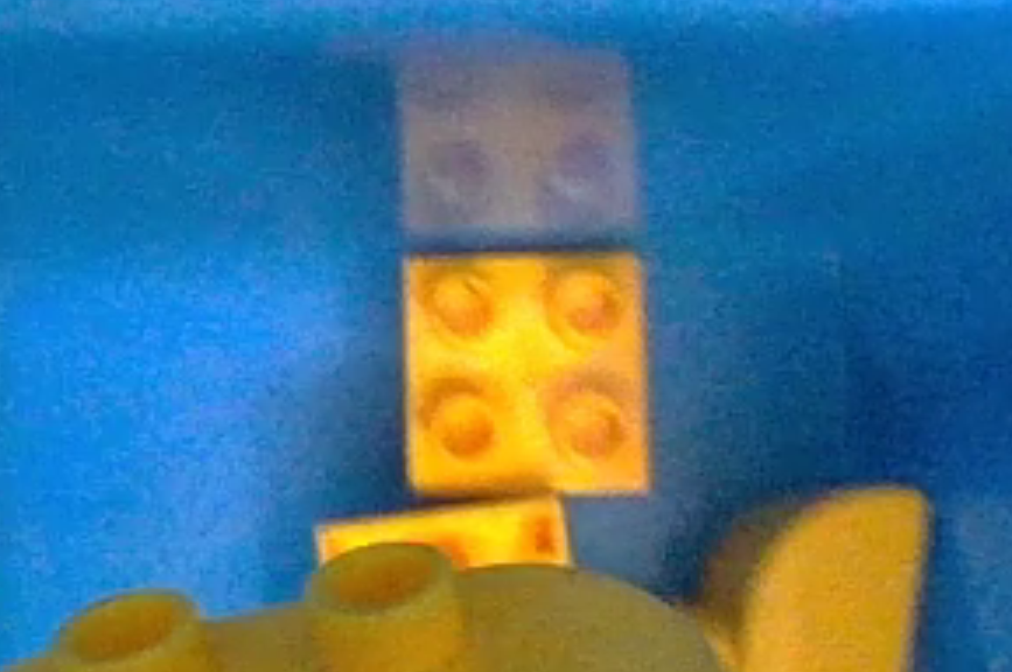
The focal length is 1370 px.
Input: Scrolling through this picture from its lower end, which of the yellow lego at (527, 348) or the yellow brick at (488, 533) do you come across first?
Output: the yellow brick
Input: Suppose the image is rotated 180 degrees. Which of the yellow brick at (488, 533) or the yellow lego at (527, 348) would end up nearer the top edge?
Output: the yellow brick
